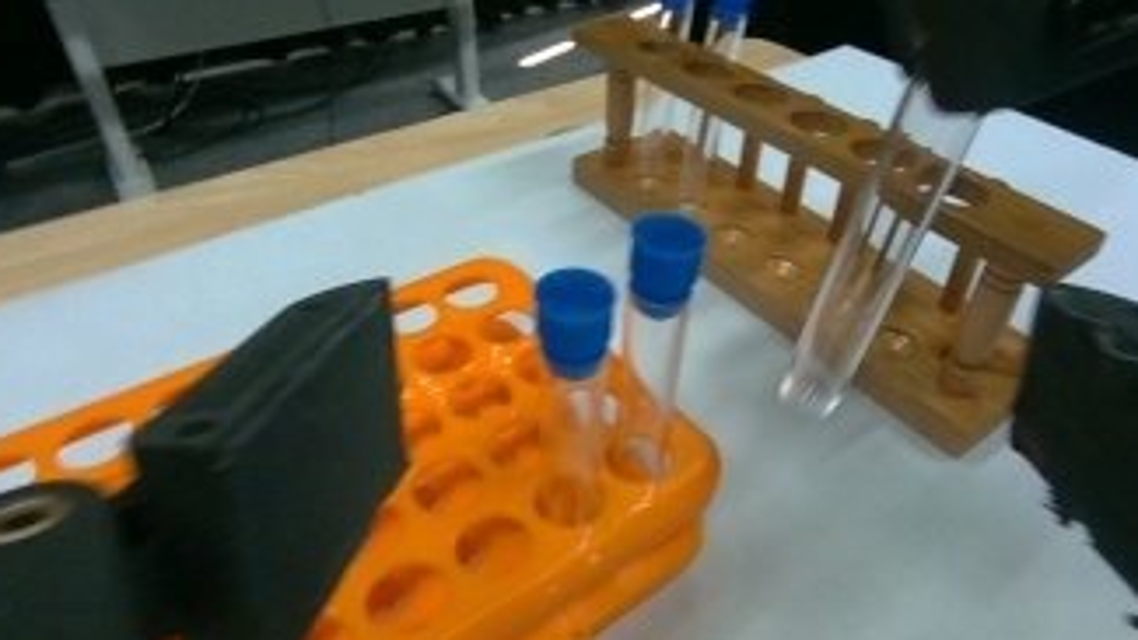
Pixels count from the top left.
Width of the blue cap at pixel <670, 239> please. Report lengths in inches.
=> 0.5 inches
